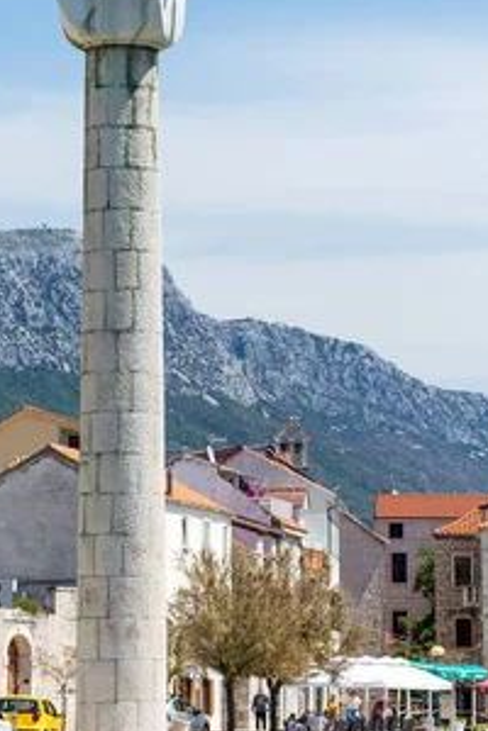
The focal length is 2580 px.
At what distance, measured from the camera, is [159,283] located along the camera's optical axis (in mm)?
27793

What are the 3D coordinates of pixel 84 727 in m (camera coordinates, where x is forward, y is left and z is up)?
(27.03, 1.68, -3.80)

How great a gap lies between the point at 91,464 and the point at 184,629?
1815 inches

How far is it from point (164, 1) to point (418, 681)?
161 feet

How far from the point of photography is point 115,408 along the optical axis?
1064 inches

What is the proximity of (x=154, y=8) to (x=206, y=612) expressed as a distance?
46641mm

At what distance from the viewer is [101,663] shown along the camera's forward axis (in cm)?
2692

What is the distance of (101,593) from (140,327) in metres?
2.82

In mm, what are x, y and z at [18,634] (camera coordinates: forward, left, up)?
(73383, 6434, -7686)

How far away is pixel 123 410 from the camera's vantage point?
27.0m

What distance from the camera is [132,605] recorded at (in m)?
26.9

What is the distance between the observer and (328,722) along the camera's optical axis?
7560 cm

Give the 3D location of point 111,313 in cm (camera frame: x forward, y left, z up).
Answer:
(2710, 140, 55)

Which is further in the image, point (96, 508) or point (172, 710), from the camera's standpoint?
point (172, 710)

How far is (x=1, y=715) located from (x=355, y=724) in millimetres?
14691

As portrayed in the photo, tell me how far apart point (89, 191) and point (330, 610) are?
167 feet

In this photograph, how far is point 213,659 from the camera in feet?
238

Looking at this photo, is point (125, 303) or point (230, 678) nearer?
point (125, 303)

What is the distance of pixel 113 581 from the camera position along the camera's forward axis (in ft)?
88.1

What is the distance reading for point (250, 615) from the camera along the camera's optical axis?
237 feet

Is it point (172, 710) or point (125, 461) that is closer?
point (125, 461)
